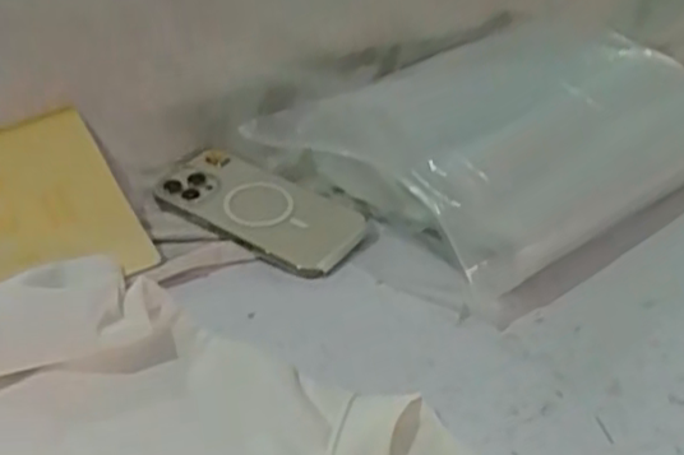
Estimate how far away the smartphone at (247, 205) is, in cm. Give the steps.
Edges: (168, 173), (349, 252)
Real size parallel to the image plane ≈ 15.1 cm
Size in the image = sqrt((349 - 168)^2 + (252 - 173)^2) = 197 px
Focal length ≈ 840 px
Distance from the camera = focal length * real size / size in the image = 840 * 15.1 / 197 = 64.4 cm
